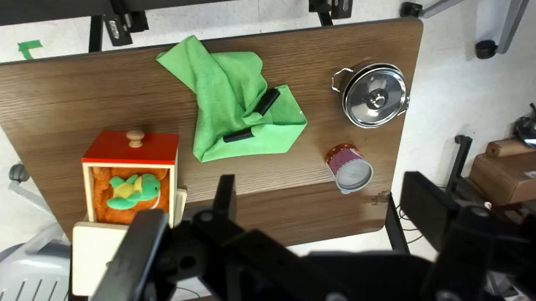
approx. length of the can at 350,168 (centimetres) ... 9
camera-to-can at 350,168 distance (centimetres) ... 53
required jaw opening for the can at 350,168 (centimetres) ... 6
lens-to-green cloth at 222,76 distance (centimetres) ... 44
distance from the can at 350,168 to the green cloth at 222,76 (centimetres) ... 26
